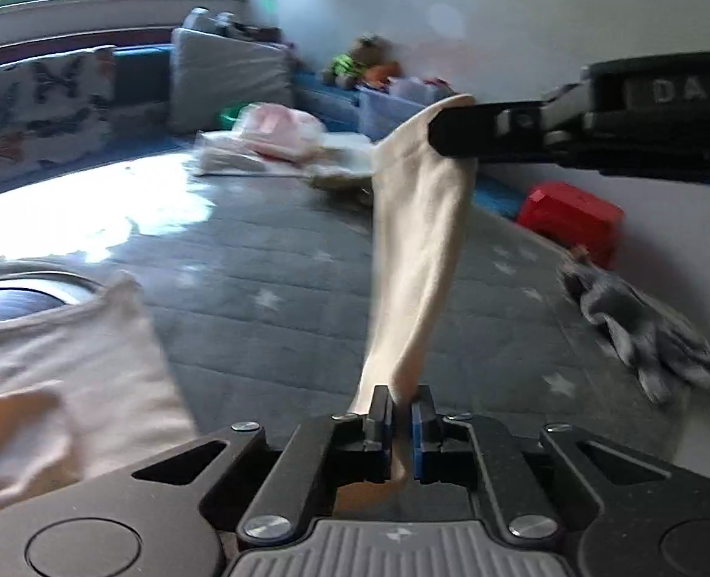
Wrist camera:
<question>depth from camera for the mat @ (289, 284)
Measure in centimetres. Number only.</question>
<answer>37</answer>
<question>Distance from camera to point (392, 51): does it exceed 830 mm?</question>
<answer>yes</answer>
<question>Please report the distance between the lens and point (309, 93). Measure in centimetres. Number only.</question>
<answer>198</answer>
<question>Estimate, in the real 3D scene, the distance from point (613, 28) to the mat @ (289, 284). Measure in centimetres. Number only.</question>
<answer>151</answer>
